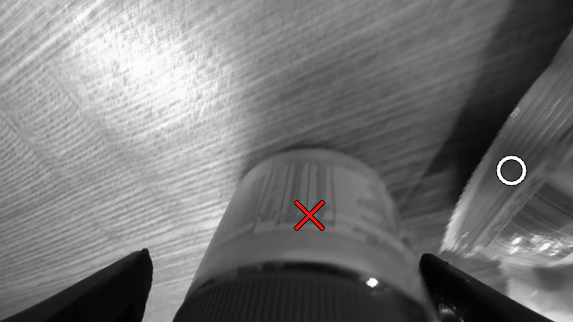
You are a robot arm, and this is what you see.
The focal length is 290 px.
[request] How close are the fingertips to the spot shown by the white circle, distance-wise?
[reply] 3.1 in
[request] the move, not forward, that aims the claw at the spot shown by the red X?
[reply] 0.3 in right; 1.0 in up
